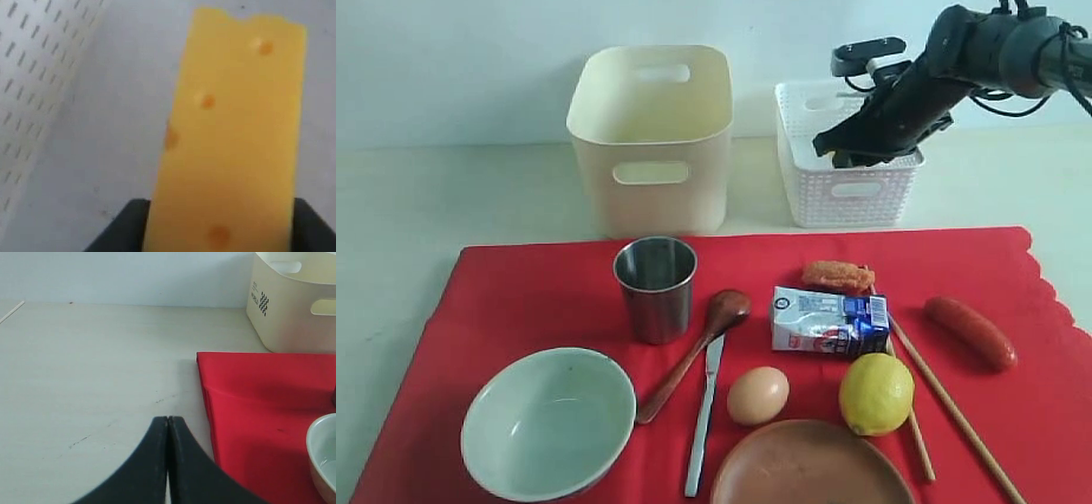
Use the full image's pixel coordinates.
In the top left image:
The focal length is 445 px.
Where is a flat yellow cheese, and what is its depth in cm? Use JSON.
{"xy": [233, 117], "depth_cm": 10.8}
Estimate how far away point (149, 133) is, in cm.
17.4
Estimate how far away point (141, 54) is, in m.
0.182
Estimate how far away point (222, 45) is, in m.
0.116
